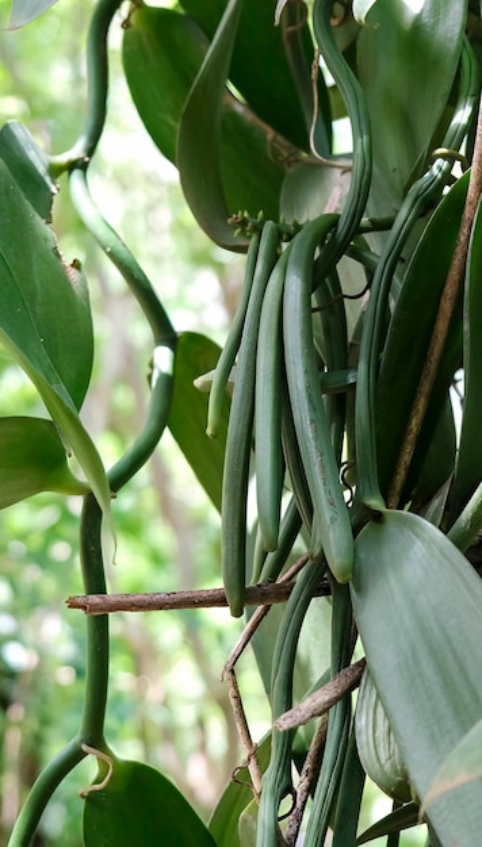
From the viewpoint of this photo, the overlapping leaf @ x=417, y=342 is 70.6 cm away.
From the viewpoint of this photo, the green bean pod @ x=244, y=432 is 63.9 cm away.
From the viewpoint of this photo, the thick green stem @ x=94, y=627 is 75.1 cm away.
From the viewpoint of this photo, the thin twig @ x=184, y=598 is 64.3 cm away.
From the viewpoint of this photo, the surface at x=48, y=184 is 84.1 cm away.
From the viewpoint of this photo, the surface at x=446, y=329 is 69.8 cm away.
